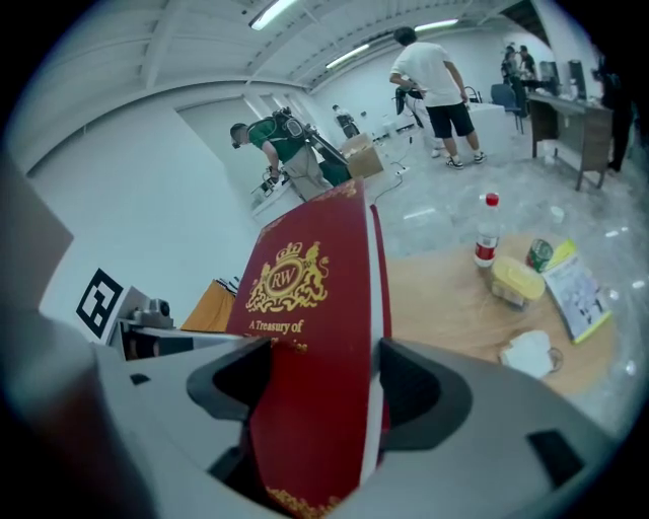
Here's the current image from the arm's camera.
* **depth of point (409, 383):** 0.062 m.
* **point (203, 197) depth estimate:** 1.174 m.
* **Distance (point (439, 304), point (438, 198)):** 1.364 m.
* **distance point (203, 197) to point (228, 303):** 1.047 m.
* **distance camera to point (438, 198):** 1.231 m.
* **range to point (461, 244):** 0.854 m.
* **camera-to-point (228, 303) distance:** 1.055 m.
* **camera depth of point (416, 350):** 0.071 m.
